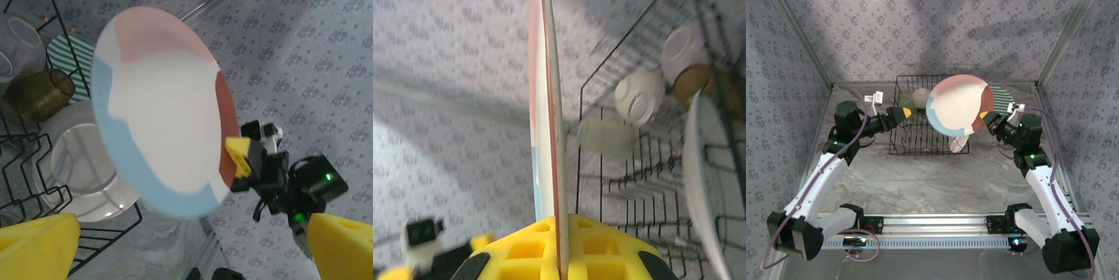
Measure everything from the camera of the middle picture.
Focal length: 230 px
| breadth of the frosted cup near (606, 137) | 3.0 inches |
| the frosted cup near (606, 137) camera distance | 18.5 inches |
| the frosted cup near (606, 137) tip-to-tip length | 5.0 inches |
